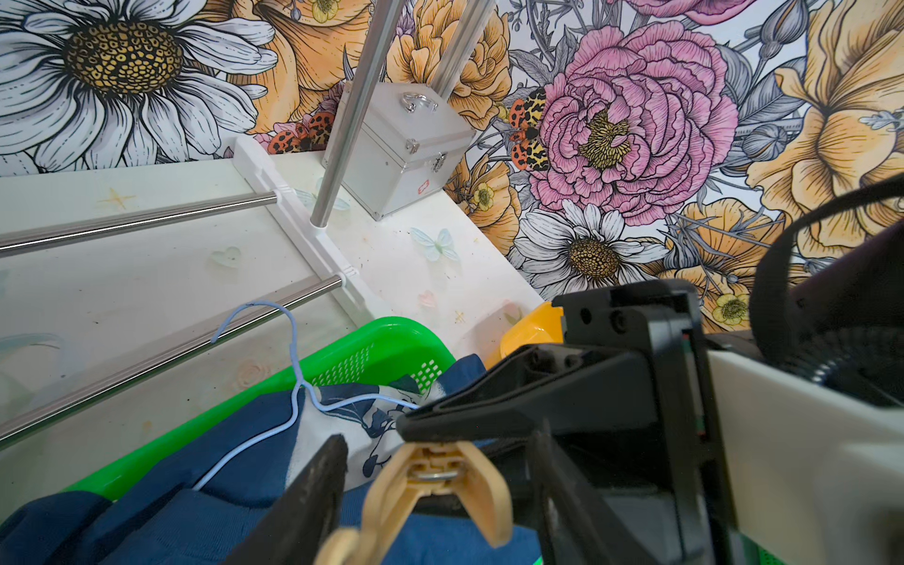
Does the navy t-shirt at [220, 518] lie on the left-hand or right-hand side of the gripper? Answer: left
What's the range from the camera to the peach clothespin at [436, 472]? Answer: approx. 3.9 in
Give me the in-plane correction for aiming the gripper at the peach clothespin at [436, 472]. Answer: 0.1 in left, 0.3 in down
How much up or down, in tool terms, separates the jaws' aim from the navy t-shirt at [220, 518]? Answer: 4.5 in down
Does the TCP fall short of the navy t-shirt at [220, 518] after 0.7 in along its heading? Reply YES or NO. Answer: YES
